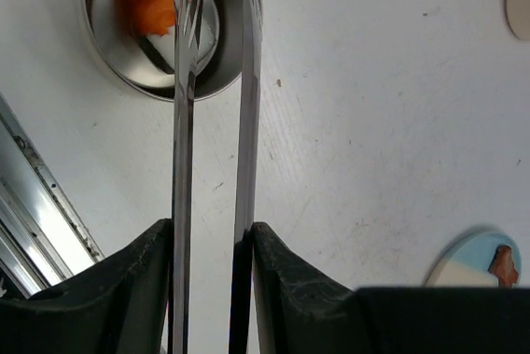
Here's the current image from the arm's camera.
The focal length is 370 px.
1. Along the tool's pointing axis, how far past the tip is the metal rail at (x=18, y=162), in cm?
Along the gripper's pointing direction, the metal rail at (x=18, y=162) lies ahead of the fingertips by 10.2 cm.
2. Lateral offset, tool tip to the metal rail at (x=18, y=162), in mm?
The TCP must translate sideways to align with the metal rail at (x=18, y=162), by 150 mm to the left.
